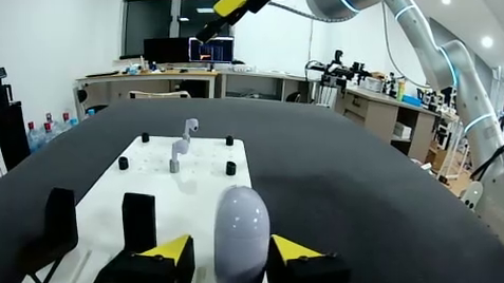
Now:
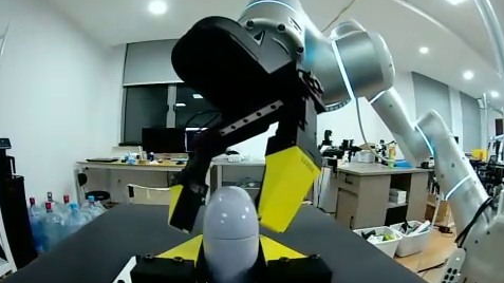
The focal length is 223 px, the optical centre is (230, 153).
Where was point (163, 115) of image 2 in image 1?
[166, 26]
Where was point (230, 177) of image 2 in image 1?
[235, 88]
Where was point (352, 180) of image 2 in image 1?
[360, 102]
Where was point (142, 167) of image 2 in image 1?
[143, 77]
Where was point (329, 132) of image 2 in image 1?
[339, 52]
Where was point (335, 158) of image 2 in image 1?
[344, 79]
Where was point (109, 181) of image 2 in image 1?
[109, 94]
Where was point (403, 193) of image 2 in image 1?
[408, 129]
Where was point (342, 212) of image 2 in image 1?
hidden
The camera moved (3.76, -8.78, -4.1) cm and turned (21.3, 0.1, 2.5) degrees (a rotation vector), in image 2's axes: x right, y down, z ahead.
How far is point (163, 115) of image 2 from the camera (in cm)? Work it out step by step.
Same point in image 1: (166, 26)
Lens distortion: too large to triangulate
Depth by eye ≈ 307.7 cm
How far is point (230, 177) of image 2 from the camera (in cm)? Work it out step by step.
Same point in image 1: (235, 88)
Lens distortion: small
With the camera's turn undone = (235, 88) rotated by (-21.3, -0.1, -2.5) degrees = (233, 173)
Shift in y = 173 - 177 = -4 px, too small to triangulate
Depth by eye ≈ 281.3 cm
